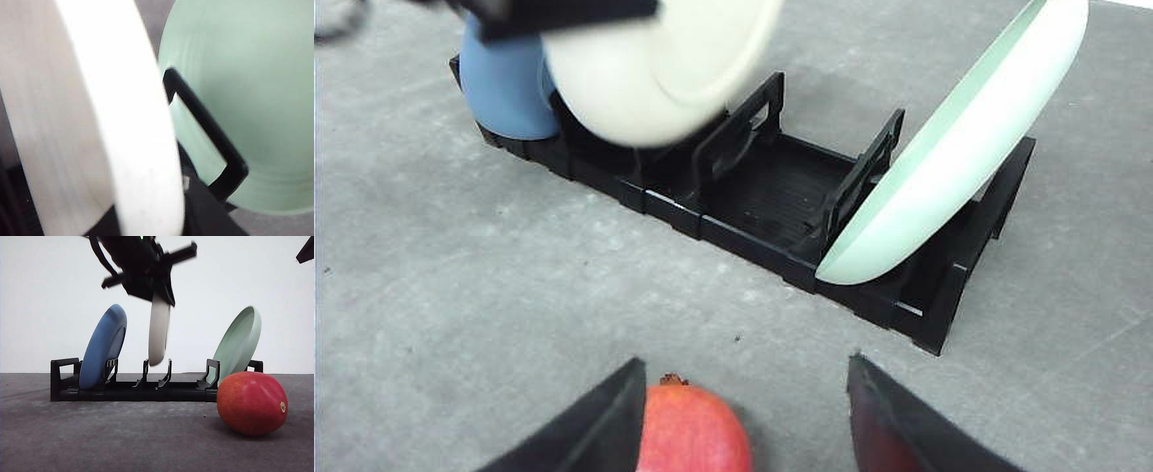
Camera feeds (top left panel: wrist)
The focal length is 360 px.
Measured from the camera, the spot at (90, 38) is 66mm away.
Between the spot at (32, 206) and the spot at (160, 118), the greater distance from the camera belongs to the spot at (32, 206).
Of the spot at (298, 230) and the pale green plate seen at (291, 70), the more distant from the viewpoint is the spot at (298, 230).
The distance from the pale green plate seen at (291, 70) to the spot at (160, 118) is 221mm.
The spot at (32, 206) and the spot at (201, 118) are 141mm apart.
The distance between the lens and the spot at (52, 106) is 201mm.
The camera depth at the spot at (204, 15) is 309mm.
